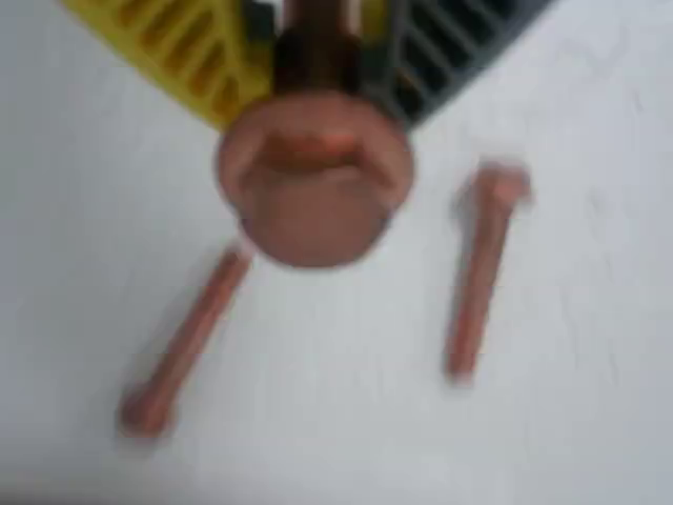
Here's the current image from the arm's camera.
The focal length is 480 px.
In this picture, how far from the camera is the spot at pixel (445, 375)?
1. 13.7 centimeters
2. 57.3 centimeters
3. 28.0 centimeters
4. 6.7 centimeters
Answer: 3. 28.0 centimeters
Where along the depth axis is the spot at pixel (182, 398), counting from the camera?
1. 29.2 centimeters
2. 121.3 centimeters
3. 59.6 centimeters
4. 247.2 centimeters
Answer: 1. 29.2 centimeters
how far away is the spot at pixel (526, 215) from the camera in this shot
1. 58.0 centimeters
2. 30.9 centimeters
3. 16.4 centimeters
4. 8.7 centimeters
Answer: 2. 30.9 centimeters
